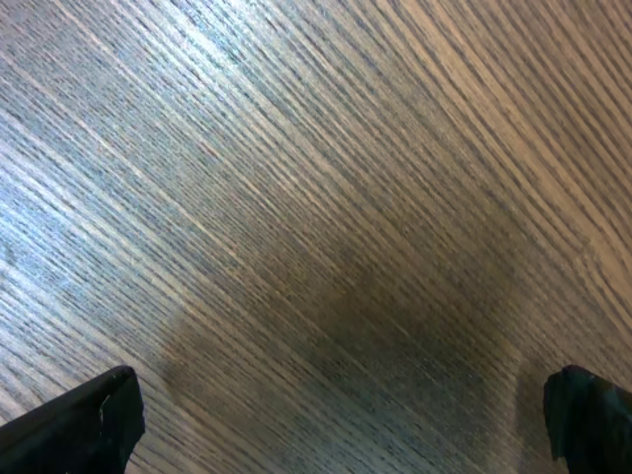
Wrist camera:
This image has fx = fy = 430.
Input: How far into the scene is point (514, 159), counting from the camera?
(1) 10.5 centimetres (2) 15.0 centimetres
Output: 1
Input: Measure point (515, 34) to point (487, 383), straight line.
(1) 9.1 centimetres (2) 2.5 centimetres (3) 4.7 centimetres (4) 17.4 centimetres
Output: 1
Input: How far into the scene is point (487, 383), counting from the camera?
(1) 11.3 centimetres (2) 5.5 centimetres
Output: 1
